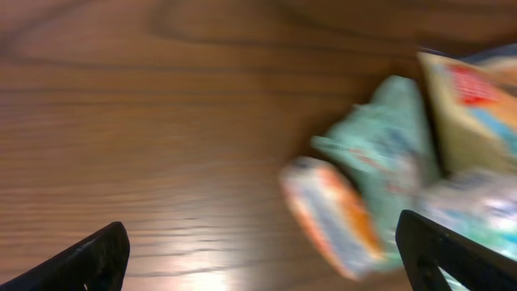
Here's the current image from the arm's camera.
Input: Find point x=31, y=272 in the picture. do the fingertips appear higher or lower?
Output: The fingertips are higher in the picture.
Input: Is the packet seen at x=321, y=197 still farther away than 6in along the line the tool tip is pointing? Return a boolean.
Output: false
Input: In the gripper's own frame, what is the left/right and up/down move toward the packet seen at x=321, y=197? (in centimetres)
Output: Move 4.1cm to the right and 2.9cm down.
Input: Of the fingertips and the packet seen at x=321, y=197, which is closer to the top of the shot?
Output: The packet seen at x=321, y=197 is closer to the top edge than the fingertips.
